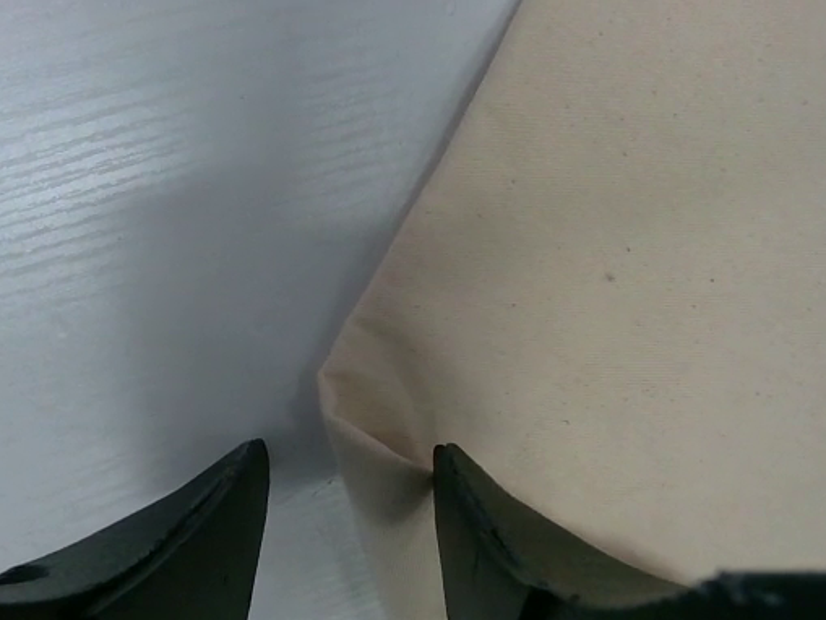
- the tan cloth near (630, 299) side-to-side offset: Right by 6.7 cm
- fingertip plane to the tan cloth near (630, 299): 3.3 cm
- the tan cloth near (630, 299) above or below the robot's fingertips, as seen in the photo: Above
